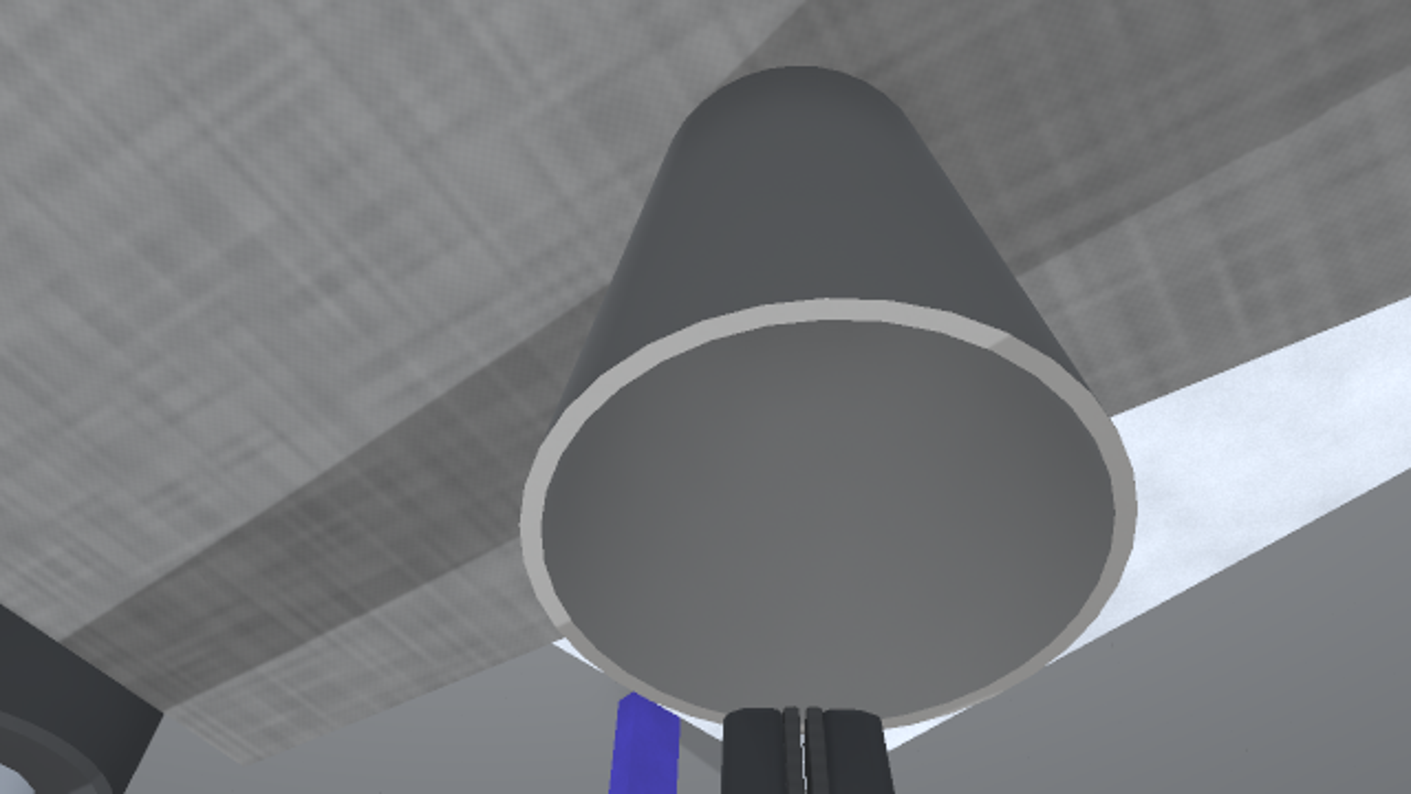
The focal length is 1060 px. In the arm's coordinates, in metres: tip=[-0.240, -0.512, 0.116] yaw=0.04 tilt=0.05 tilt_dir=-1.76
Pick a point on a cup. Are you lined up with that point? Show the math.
Cup: at (821, 440)
Spot straight below the gripper: (772, 163)
Error right in the picture ≈ 0.011 m
Error up in the picture ≈ -0.042 m
Picture right, in the arm's axes = (cos(yaw), sin(yaw)) = (cos(0.04), sin(0.04)) = (0.999, 0.040)
Picture up, in the arm's axes = (-sin(yaw), cos(yaw)) = (-0.040, 0.999)
Move = error right × picture right + error up × picture up = 0.011 × (0.999, 0.040) + (-0.042) × (-0.040, 0.999) = (0.013, -0.042) m
Goal = tip + move = (-0.240, -0.512) + (0.013, -0.042) = (-0.227, -0.554) m
Distance to move = √(0.013² + (-0.042)²) = 0.044 m
Lined up (within 0.02 m)? 0.044 ≥ 0.02, so no
